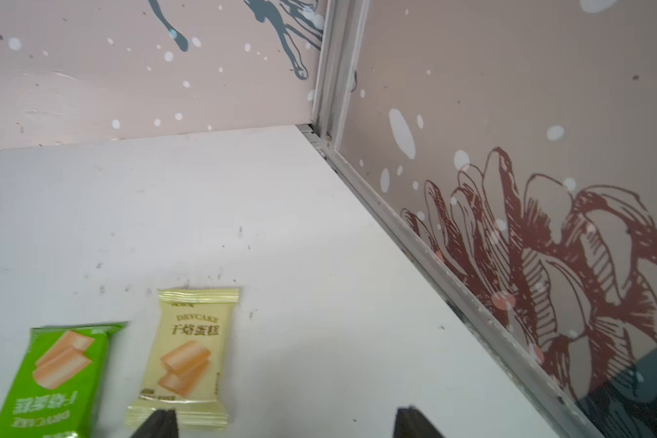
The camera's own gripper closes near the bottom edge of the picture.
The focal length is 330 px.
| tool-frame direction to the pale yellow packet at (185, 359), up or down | down |
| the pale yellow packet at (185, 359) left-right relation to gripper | left |
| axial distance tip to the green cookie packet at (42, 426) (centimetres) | 4.3 |
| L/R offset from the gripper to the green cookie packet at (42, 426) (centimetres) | 12.0 left |
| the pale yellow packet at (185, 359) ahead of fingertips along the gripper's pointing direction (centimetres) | 8.3 |
